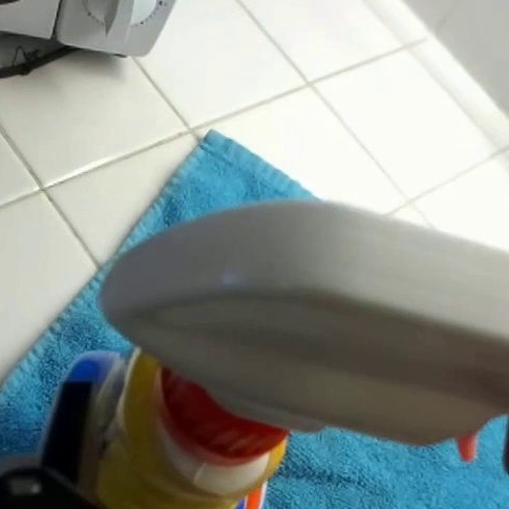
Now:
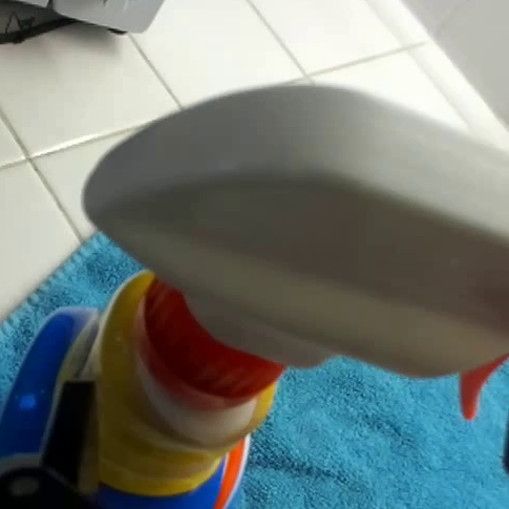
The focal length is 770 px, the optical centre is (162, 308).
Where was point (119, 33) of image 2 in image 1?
[122, 56]
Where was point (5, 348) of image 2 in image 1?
[32, 378]
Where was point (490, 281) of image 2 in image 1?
[466, 368]
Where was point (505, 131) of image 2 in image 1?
out of view
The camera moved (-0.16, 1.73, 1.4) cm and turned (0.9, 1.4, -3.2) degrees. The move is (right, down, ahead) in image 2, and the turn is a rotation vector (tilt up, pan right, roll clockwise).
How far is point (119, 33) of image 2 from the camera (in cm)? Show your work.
Same point in image 1: (122, 56)
Lens distortion: small
Without the rotation = (122, 56) rotated by (-0.9, -1.4, 3.2) degrees = (117, 67)
Parallax in y = 67 - 33 = 34 px
Pixels from centre = 67 - 308 = -241 px
Depth = (focal length * move down - pixels from centre * move ahead) / parallax = (770 * 1.73 - (-241) * 1.4) / 34 = (1332.1 - (-337.4)) / 34 = 1669.5 / 34 = 49.1 cm
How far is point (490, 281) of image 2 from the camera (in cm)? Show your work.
Same point in image 1: (466, 368)
Lens distortion: small
Without the rotation = (466, 368) rotated by (-0.9, -1.4, 3.2) degrees = (441, 396)
Parallax in y = 396 - 281 = 115 px
Pixels from centre = 396 - 308 = 88 px
Depth = (focal length * move down - pixels from centre * move ahead) / parallax = (770 * 1.73 - 88 * 1.4) / 115 = (1332.1 - 123.2) / 115 = 1208.9 / 115 = 10.5 cm
